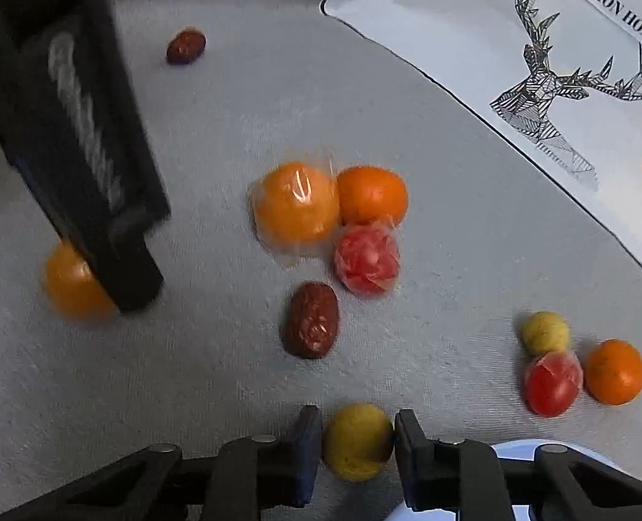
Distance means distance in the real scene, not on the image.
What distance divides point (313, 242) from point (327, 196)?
0.071ft

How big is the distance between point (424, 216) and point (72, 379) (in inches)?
7.98

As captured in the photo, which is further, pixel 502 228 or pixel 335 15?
pixel 335 15

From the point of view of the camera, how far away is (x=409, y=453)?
3.96 inches

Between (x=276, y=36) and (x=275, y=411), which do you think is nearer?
(x=275, y=411)

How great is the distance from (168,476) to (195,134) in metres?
0.21

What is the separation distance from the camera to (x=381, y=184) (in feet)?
0.72

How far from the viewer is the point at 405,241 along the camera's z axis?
0.25 m

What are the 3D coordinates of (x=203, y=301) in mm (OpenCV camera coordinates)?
(-49, 17, 189)

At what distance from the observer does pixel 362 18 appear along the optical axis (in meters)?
0.41

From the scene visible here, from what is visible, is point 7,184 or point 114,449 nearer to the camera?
point 114,449

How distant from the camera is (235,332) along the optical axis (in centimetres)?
18.5

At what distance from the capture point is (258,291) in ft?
0.66

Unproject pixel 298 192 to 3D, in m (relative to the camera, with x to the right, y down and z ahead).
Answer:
(-0.010, -0.029, 0.199)

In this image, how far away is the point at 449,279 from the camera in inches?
9.52

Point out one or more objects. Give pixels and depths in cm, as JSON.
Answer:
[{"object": "printed cushion", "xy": [612, 82], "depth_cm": 38.0}, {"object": "small yellow-green fruit", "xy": [358, 442], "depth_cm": 13.3}]

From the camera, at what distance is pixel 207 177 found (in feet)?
0.75
